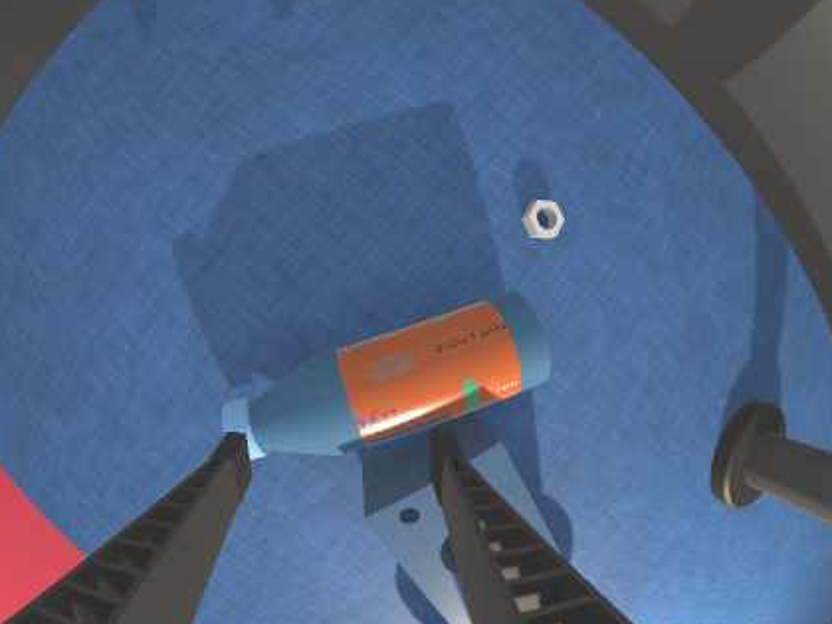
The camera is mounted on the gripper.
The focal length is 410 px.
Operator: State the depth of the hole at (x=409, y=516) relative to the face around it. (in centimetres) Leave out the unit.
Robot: 1.1
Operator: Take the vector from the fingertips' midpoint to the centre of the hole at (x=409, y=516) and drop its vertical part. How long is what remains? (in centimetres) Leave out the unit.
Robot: 4.8
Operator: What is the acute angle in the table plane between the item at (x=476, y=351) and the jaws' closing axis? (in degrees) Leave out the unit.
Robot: 17
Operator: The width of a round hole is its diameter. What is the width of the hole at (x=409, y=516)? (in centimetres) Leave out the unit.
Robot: 0.9
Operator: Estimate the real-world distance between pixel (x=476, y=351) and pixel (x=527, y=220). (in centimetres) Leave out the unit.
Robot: 8.6
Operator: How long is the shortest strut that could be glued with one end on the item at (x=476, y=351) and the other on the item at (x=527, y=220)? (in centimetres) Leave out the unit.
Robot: 3.8
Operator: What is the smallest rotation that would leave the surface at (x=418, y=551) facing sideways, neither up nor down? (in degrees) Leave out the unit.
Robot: 90
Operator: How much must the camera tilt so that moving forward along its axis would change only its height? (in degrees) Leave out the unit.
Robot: 8
